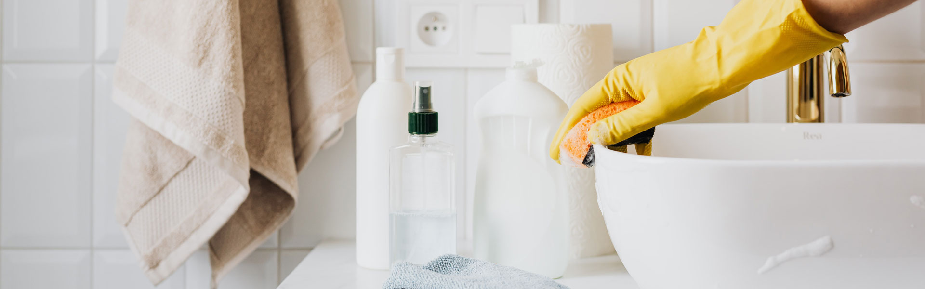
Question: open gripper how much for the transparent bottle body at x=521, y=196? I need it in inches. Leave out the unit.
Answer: 3.1

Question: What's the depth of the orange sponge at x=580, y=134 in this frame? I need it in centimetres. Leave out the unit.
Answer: 53.6

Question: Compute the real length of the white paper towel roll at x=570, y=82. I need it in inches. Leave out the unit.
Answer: 9.4

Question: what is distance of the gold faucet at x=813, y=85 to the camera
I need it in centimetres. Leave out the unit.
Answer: 75.2

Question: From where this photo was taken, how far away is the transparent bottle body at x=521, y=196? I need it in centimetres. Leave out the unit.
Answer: 60.5

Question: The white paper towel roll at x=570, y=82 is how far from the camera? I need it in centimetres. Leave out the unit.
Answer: 69.9

